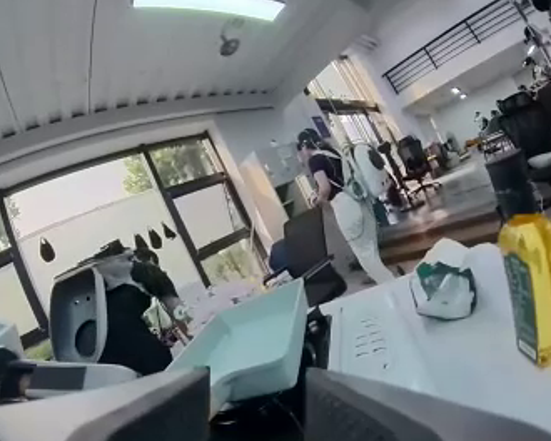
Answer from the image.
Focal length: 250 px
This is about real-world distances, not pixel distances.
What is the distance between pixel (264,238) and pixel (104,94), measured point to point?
Estimated: 8.2 feet.
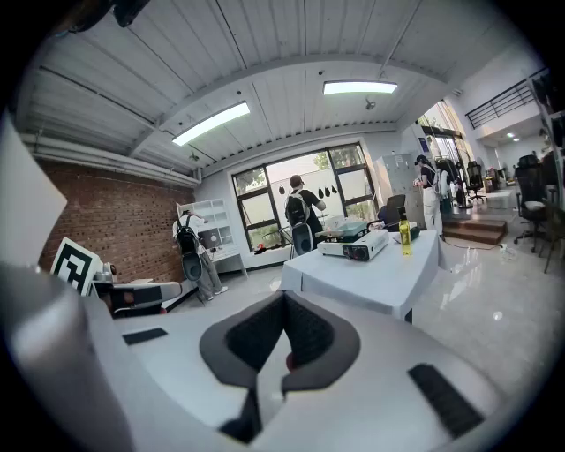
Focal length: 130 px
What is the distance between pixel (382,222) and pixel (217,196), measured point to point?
Estimated: 12.6 feet.
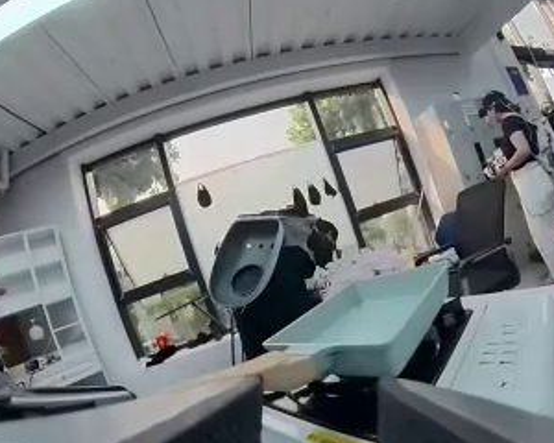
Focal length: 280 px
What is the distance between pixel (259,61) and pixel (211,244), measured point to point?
Estimated: 6.4 feet.
